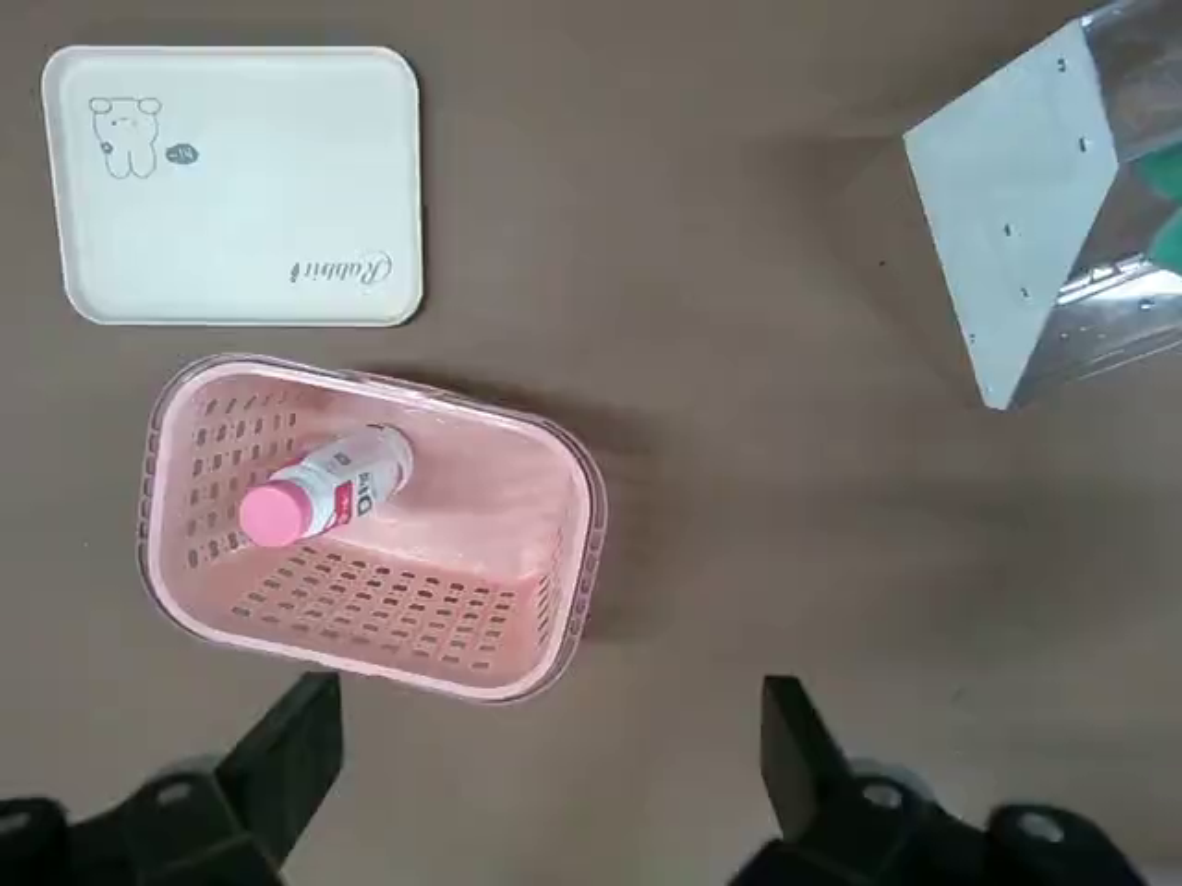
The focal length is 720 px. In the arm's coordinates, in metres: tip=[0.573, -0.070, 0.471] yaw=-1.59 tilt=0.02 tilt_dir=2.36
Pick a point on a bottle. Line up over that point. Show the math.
Bottle: at (351, 475)
Spot straight below the gripper: (595, 465)
Offset right in the picture ≈ -0.167 m
Offset up in the picture ≈ -0.011 m
Picture right, in the arm's axes = (cos(yaw), sin(yaw)) = (cos(-1.59), sin(-1.59)) = (-0.019, -1.000)
Picture up, in the arm's axes = (-sin(yaw), cos(yaw)) = (1.000, -0.019)
Move = offset right × picture right + offset up × picture up = -0.167 × (-0.019, -1.000) + (-0.011) × (1.000, -0.019) = (-0.008, 0.167) m
New position = tip + move = (0.573, -0.070) + (-0.008, 0.167) = (0.565, 0.097) m
Distance to move = √((-0.008)² + 0.167²) = 0.167 m
Lined up to begin with (within 0.02 m)? 0.167 ≥ 0.02, so no
